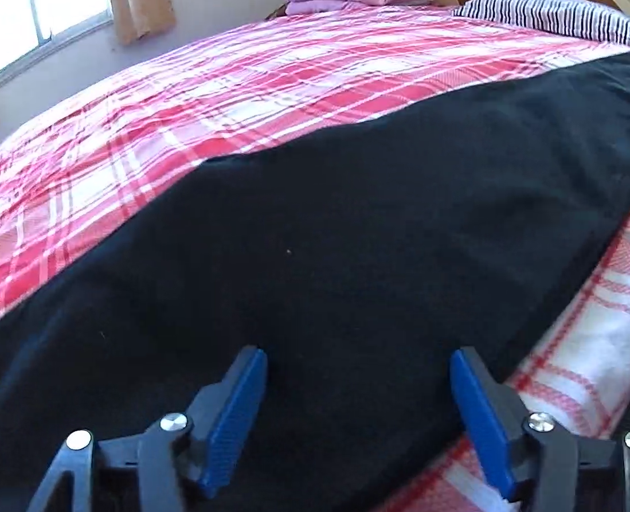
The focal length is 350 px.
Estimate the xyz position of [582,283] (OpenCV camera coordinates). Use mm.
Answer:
(115, 12, 120)

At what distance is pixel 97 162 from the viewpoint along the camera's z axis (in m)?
0.283

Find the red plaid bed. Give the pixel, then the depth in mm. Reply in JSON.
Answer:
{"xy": [231, 101], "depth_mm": 336}

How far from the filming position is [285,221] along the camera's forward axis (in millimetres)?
150

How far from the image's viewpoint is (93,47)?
148.1 cm

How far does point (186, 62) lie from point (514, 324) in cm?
82.8

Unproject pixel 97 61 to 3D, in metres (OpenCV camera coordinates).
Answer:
(-1.322, -1.127, 1.540)

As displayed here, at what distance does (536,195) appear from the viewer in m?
0.152

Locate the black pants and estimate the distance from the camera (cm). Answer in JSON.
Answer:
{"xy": [368, 238], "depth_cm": 14.2}

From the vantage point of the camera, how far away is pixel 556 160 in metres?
0.171

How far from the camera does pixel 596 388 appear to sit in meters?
0.088

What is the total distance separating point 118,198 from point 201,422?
0.639ft

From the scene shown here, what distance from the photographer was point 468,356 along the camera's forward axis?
0.315ft

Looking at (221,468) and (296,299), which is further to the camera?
(296,299)

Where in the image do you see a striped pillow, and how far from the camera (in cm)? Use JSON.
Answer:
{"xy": [552, 18], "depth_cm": 58.3}

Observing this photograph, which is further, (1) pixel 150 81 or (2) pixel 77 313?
(1) pixel 150 81

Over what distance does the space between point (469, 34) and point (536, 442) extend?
71.4cm

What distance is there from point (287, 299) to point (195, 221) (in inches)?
2.31

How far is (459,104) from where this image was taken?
220 mm
